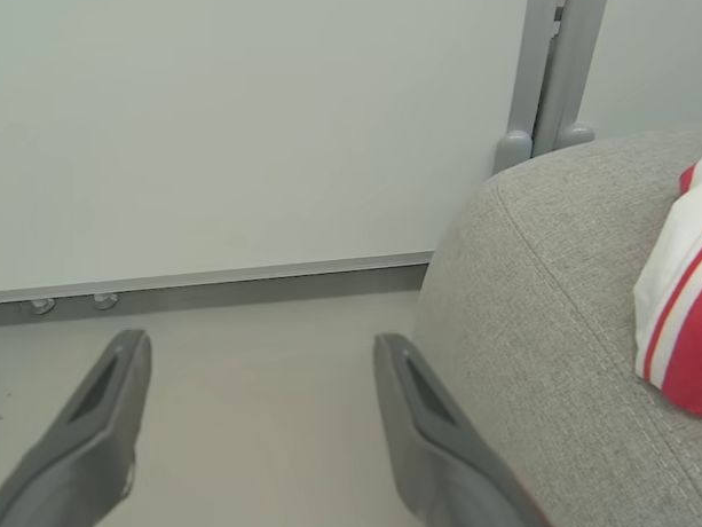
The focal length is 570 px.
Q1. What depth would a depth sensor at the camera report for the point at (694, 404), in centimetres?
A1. 24 cm.

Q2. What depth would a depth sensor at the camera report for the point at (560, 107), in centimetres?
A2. 69 cm.

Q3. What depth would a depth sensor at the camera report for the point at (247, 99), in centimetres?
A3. 63 cm.

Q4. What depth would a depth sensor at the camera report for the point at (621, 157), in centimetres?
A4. 40 cm.

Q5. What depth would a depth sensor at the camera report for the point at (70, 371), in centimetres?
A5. 70 cm.

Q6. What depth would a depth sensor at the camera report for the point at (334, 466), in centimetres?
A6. 60 cm.

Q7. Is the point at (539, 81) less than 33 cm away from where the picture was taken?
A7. No.

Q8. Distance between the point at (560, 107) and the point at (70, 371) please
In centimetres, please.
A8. 68 cm.

